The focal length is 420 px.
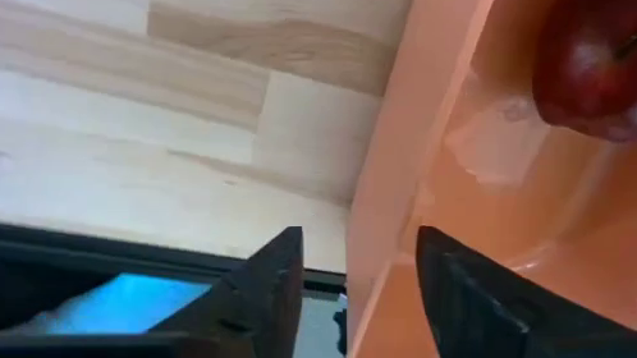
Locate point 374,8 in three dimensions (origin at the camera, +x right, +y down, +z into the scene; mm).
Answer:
(23, -69, 167)

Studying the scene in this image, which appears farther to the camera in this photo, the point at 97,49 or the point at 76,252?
the point at 76,252

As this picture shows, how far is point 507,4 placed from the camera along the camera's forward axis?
0.553ft

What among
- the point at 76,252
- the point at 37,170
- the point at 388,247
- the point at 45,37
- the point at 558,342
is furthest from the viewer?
the point at 76,252

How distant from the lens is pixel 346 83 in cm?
18.3

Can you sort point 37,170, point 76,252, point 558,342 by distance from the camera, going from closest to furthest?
point 558,342
point 37,170
point 76,252

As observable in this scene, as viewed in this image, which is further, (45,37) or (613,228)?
(613,228)

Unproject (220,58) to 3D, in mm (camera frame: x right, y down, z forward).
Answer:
(-40, -49, 171)

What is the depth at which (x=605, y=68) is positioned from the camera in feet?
0.467

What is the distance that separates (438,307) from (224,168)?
0.438 feet

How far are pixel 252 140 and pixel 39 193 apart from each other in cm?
10.1

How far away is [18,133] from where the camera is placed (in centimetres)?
17.7

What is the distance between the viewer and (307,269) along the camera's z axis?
0.238 metres

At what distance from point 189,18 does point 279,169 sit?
7.6 centimetres

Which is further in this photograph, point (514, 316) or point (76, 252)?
point (76, 252)

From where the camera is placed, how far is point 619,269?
0.197m

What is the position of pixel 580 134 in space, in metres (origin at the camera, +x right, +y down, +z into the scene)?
(0.129, -0.022, 0.201)

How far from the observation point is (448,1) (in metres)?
0.119

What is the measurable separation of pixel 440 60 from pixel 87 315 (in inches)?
8.62

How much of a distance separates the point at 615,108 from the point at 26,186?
244 mm

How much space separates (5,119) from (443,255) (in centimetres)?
18.1

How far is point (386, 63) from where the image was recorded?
0.180 m

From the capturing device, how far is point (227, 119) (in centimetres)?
18.5
